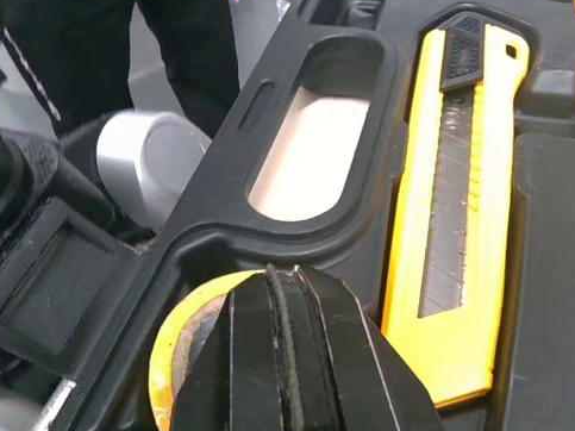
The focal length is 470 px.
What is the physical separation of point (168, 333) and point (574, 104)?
0.448 ft

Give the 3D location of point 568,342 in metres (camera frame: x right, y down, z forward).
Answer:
(0.056, 0.025, 0.096)

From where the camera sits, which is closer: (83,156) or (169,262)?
(169,262)

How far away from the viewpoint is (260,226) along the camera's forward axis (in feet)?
0.383

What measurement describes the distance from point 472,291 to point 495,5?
0.419 feet

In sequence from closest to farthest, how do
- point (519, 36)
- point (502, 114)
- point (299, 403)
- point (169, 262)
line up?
1. point (299, 403)
2. point (169, 262)
3. point (502, 114)
4. point (519, 36)

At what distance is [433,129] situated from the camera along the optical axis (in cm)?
14.0

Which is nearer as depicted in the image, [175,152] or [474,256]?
[474,256]

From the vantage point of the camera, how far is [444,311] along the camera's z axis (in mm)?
107

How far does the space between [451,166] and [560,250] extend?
0.036 meters

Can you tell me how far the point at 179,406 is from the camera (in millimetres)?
61

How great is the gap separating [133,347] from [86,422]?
1.7 cm

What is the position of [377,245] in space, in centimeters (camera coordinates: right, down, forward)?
(2.1, 0.7, 11.5)

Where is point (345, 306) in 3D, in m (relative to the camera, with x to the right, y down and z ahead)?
(0.009, 0.015, 0.078)

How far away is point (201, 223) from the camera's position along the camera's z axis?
4.53 inches

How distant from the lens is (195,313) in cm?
10.0

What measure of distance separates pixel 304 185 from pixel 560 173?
68mm

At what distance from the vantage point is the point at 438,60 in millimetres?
159

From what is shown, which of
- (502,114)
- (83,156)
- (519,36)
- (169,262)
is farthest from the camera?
(83,156)

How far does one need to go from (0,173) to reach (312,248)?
0.520 feet

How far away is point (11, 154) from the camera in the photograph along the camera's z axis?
0.686 feet

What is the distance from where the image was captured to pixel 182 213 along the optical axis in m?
0.117

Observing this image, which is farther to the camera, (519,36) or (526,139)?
(519,36)
